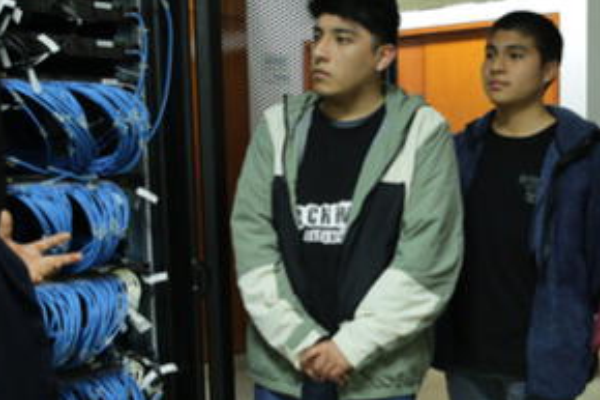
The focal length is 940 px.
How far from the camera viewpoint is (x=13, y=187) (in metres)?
1.89

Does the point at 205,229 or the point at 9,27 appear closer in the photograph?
the point at 9,27

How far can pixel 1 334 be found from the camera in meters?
1.32

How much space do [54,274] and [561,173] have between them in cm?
116

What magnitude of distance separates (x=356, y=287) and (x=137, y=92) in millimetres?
654

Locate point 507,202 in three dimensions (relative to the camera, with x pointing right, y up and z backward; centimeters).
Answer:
(50, -1, -228)

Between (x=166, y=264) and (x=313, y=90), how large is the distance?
21.4 inches

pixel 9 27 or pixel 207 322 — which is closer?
pixel 9 27

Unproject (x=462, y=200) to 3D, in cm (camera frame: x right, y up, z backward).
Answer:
(40, 0, -230)

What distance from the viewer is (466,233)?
2.33 m

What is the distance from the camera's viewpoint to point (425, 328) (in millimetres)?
2116

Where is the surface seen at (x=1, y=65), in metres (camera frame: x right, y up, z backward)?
(-0.59, 0.26, -1.87)

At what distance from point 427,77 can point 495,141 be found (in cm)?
459

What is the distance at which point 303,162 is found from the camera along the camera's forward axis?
223cm

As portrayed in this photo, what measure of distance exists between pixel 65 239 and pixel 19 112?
0.33 metres

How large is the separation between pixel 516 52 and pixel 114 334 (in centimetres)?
115

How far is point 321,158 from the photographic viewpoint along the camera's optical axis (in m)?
2.22

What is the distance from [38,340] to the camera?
1.41m

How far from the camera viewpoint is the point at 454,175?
7.17ft

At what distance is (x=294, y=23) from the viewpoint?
2.49 meters

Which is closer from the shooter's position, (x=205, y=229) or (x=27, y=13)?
(x=27, y=13)
